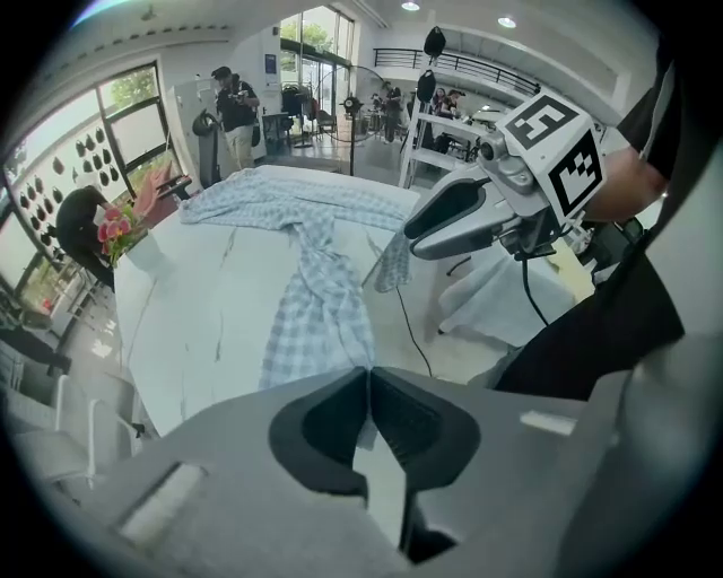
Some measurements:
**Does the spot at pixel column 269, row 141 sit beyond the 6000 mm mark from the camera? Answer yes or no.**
No.

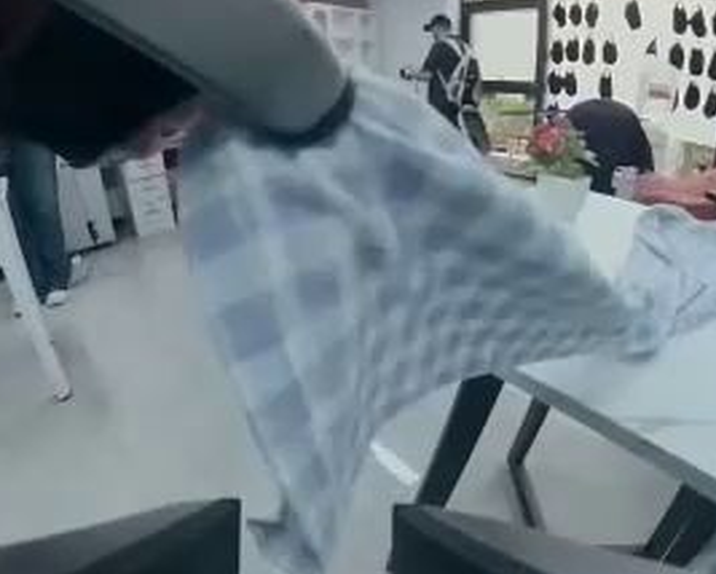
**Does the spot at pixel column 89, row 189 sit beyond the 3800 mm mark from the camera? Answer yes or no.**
No.

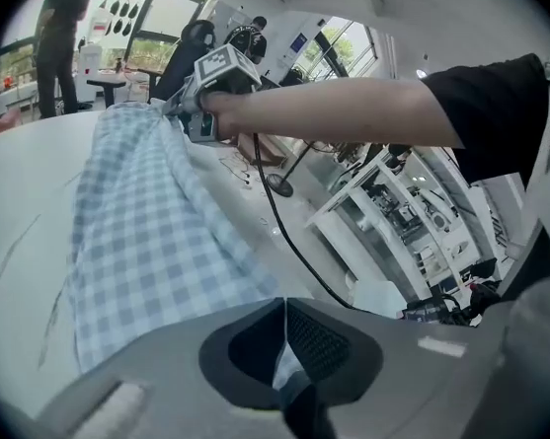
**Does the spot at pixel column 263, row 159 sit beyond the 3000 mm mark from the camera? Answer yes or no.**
No.

